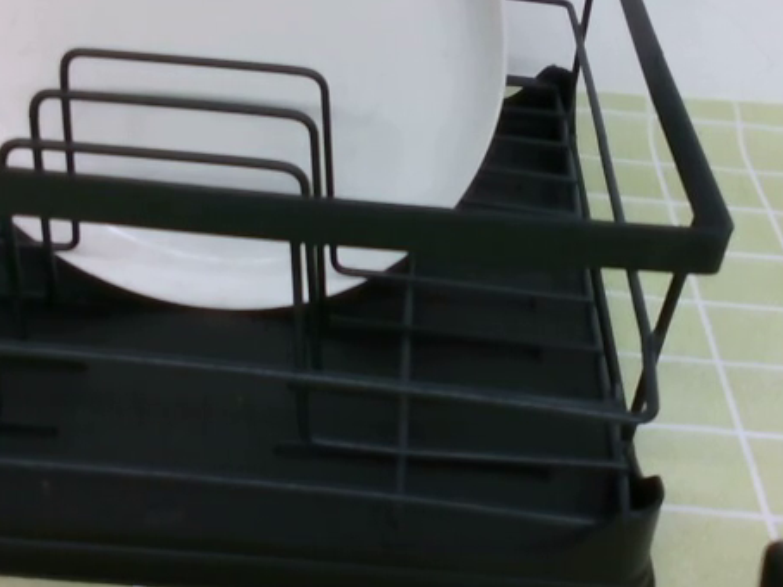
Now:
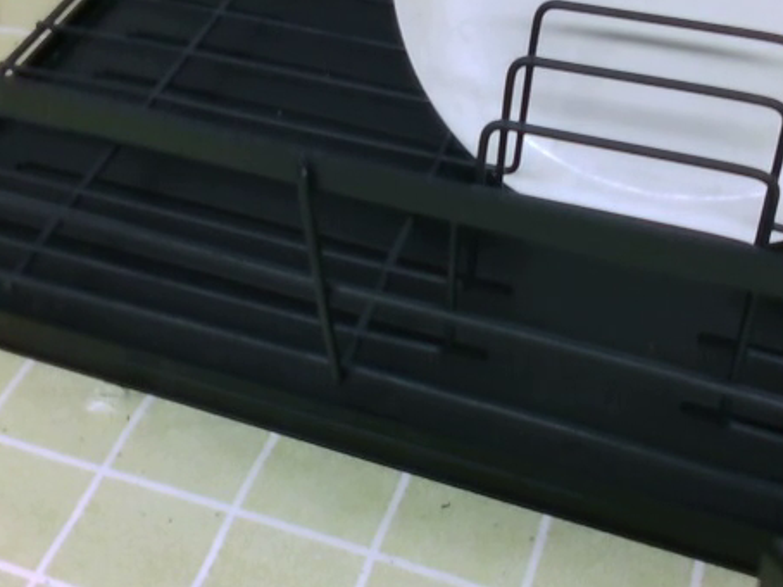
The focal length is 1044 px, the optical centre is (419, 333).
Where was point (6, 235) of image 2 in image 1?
out of view
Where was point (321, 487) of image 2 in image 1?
out of view
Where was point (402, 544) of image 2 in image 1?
out of view
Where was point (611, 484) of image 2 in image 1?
[203, 533]
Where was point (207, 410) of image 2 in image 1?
out of view
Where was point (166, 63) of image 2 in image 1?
out of view
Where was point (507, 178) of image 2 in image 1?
[72, 261]
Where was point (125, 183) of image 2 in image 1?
out of view
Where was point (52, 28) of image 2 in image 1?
out of view
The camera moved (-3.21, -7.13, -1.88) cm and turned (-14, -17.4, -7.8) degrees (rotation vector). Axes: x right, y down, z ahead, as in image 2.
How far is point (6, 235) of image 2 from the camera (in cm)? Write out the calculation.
In image 1: out of view, so can't triangulate
Estimated depth ≈ 41.3 cm
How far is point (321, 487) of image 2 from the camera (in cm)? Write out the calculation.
In image 1: out of view, so can't triangulate
Estimated depth ≈ 36.4 cm
